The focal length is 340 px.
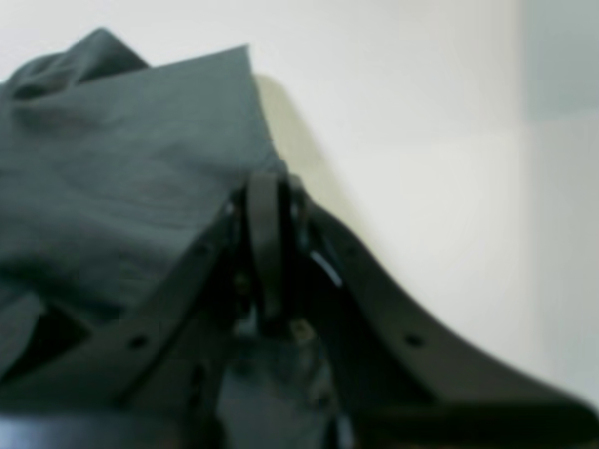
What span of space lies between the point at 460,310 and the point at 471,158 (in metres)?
0.087

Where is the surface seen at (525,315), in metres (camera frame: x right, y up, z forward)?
(0.106, -0.043, 0.166)

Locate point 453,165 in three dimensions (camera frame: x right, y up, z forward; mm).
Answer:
(86, 33, 198)

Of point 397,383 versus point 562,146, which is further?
point 562,146

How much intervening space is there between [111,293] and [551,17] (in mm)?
322

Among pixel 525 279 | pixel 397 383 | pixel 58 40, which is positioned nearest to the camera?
pixel 397 383

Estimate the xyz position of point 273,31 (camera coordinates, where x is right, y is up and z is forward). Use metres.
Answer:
(-0.019, 0.138, 0.243)

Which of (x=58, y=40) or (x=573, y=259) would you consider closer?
(x=573, y=259)

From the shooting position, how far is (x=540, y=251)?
0.585 ft

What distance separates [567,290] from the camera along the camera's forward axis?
170 millimetres

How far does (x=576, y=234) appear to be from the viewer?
0.181 meters

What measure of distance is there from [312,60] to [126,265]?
0.175m

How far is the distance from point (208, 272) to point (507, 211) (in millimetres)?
172

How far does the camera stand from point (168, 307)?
6.5 cm

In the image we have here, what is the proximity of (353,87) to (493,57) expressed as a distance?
94 mm

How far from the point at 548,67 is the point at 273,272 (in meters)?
0.236

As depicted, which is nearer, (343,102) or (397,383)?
(397,383)

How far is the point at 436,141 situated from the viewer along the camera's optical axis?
0.671 feet

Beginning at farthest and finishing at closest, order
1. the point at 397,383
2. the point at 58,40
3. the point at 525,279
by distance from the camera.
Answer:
the point at 58,40, the point at 525,279, the point at 397,383

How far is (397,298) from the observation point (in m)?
0.068

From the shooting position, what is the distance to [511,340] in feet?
0.532

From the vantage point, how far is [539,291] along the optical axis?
0.559ft

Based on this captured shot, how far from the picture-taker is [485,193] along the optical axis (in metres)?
0.191
